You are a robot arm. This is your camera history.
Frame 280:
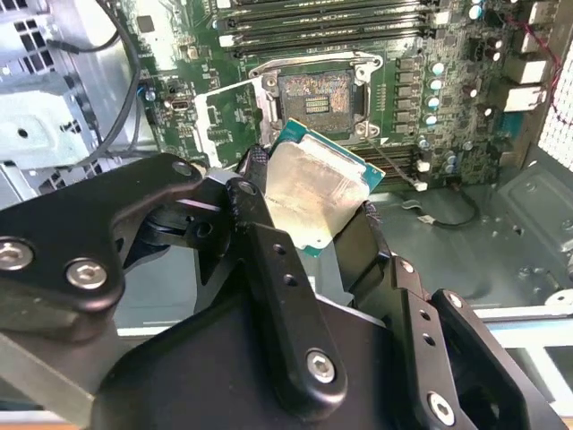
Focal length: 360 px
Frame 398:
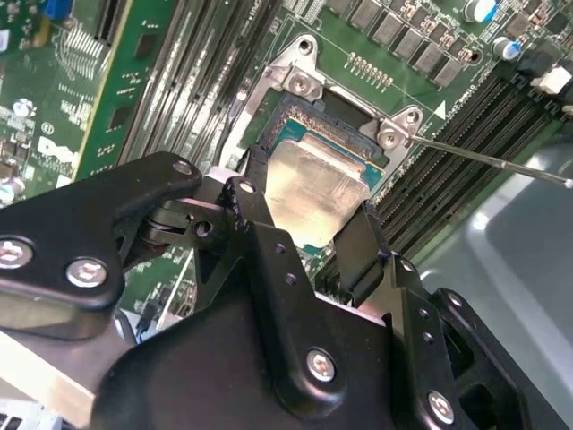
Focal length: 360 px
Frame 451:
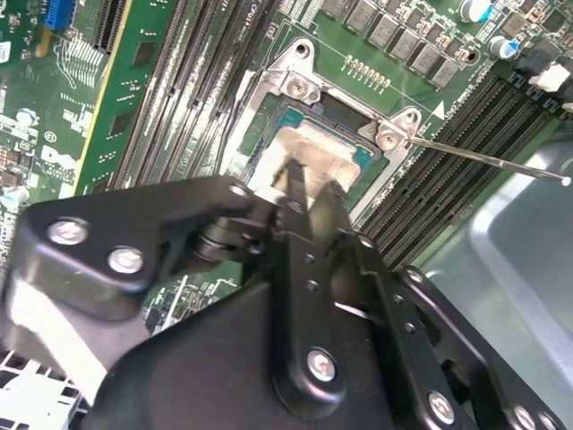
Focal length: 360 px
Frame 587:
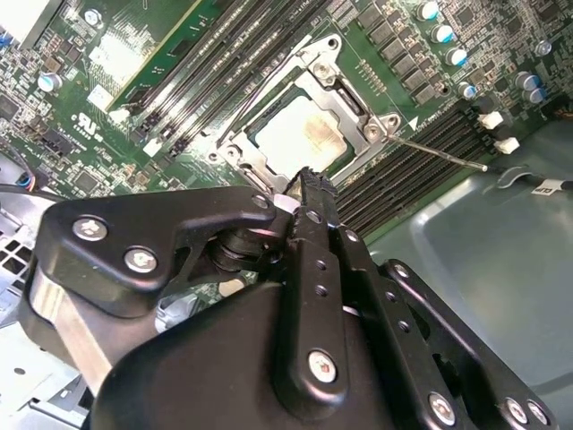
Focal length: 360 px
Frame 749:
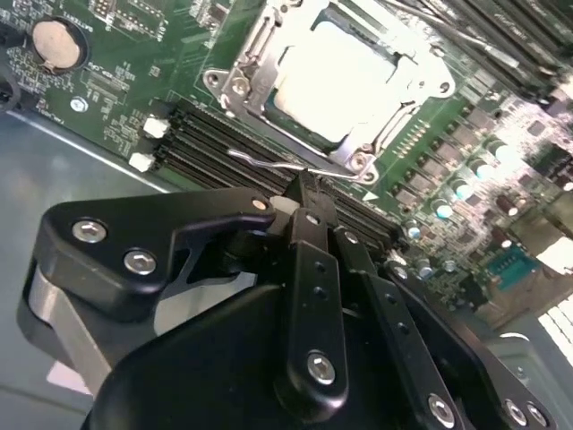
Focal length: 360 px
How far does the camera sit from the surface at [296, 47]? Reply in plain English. Approximately 15 cm.
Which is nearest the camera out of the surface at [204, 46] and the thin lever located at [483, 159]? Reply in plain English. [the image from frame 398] Should be the thin lever located at [483, 159].
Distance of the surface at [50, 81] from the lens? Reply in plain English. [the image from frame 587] Around 19 cm.
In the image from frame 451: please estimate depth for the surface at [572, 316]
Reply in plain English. The surface at [572, 316] sits about 13 cm away.
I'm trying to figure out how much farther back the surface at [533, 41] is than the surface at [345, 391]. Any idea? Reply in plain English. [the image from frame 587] By about 12 cm.
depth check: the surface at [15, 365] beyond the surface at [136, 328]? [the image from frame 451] Yep
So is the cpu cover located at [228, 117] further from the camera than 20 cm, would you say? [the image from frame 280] Yep
